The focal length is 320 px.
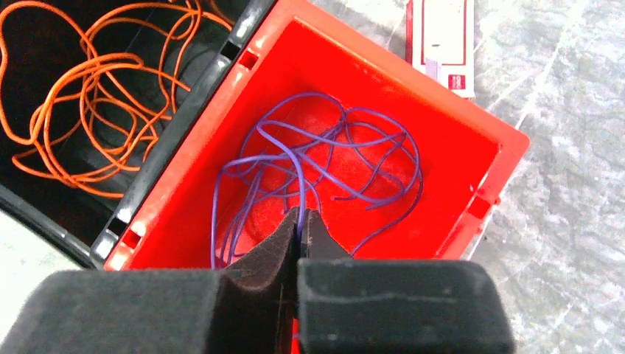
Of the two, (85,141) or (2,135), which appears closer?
(2,135)

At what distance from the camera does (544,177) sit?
19.9 cm

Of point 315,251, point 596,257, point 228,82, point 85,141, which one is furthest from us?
point 85,141

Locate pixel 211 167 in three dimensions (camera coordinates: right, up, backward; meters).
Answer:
(-0.049, 0.004, -0.147)

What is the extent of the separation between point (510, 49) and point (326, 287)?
0.232 meters

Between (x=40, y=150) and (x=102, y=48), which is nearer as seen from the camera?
(x=40, y=150)

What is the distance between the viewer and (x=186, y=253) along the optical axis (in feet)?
0.577

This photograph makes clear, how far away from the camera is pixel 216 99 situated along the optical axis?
0.436 feet

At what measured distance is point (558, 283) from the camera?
194mm

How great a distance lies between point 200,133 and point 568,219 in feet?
0.717

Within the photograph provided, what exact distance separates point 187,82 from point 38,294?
20.6 cm

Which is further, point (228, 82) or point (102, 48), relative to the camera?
point (102, 48)

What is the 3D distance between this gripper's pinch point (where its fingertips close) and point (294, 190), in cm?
5.8

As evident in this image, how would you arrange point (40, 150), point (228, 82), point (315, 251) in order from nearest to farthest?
1. point (315, 251)
2. point (228, 82)
3. point (40, 150)

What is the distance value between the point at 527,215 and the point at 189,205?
0.647ft

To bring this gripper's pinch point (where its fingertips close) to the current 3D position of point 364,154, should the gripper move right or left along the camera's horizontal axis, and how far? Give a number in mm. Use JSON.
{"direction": "right", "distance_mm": 35}

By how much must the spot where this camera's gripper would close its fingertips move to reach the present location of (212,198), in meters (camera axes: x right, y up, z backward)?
(-0.049, 0.007, -0.016)

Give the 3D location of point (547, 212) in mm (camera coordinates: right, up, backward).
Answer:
(143, -23, -197)

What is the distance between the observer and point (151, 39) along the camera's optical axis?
21.6cm

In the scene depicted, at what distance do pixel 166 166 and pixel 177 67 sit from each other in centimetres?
10.5

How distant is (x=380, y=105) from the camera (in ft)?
0.532

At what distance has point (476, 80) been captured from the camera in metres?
0.205

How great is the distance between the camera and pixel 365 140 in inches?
7.91

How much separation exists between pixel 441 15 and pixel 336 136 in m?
0.097

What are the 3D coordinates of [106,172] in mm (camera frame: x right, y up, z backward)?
(-142, 2, -212)

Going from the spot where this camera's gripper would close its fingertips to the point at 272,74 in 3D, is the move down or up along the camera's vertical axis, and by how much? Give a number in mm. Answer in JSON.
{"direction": "up", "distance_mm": 65}

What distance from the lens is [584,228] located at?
0.640ft
